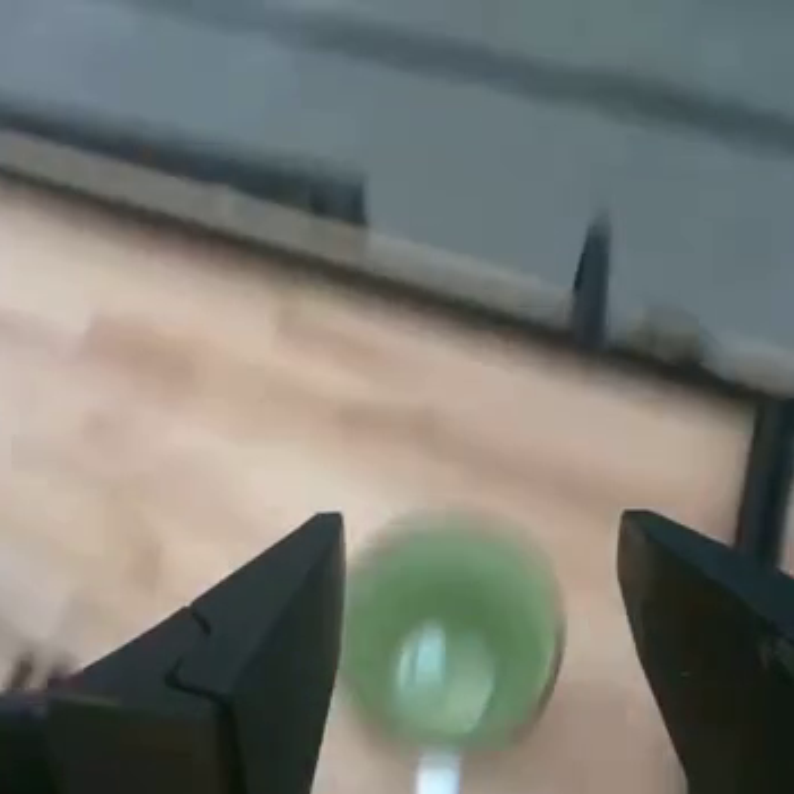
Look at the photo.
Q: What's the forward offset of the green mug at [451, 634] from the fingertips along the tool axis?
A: Roughly 21.2 centimetres.
